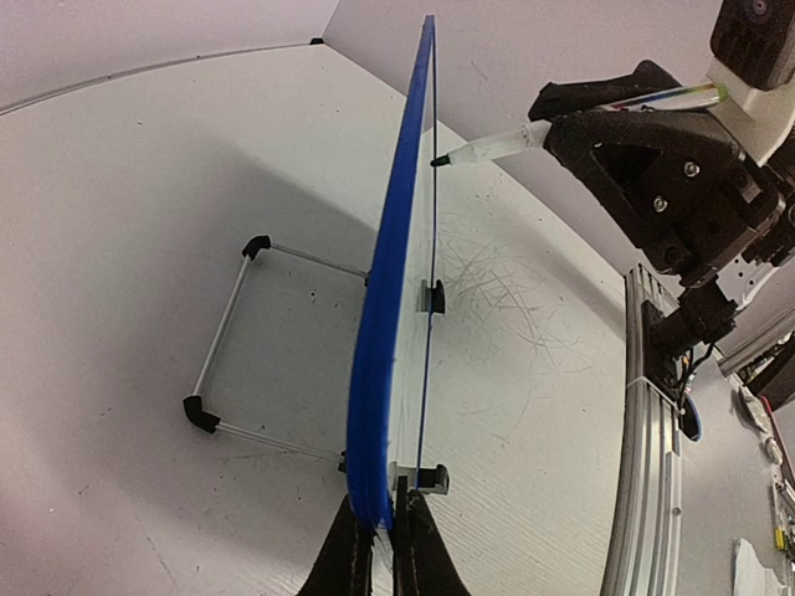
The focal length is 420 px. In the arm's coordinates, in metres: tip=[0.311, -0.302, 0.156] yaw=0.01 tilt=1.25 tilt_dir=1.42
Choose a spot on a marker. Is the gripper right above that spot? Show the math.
Marker: pixel (528, 137)
Spot straight below the gripper: (263, 561)
Gap right in the image ≈ 0.025 m
Gap up in the image ≈ 0.105 m
Image right, in the arm's axes = (cos(yaw), sin(yaw)) = (cos(0.01), sin(0.01)) = (1.000, 0.010)
Image up, in the arm's axes = (-sin(yaw), cos(yaw)) = (-0.010, 1.000)
Move = gap right × image right + gap up × image up = 0.025 × (1.000, 0.010) + 0.105 × (-0.010, 1.000) = (0.024, 0.105) m
Goal = tip + move = (0.311, -0.302) + (0.024, 0.105) = (0.335, -0.197) m
Length of the move = √(0.024² + 0.105²) = 0.108 m
Lined up (within 0.02 m)? 0.108 ≥ 0.02, so no
